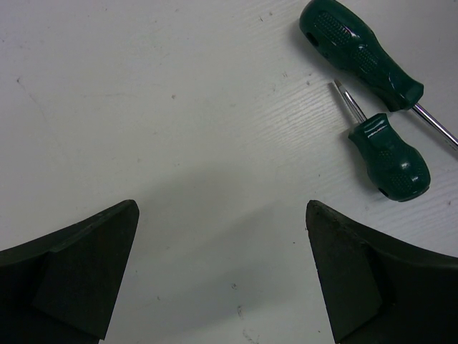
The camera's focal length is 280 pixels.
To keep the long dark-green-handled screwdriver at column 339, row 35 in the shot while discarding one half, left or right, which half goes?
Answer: left
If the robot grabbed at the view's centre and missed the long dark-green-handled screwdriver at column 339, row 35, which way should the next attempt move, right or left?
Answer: right
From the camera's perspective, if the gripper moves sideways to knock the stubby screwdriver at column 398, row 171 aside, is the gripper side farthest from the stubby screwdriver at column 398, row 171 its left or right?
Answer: left
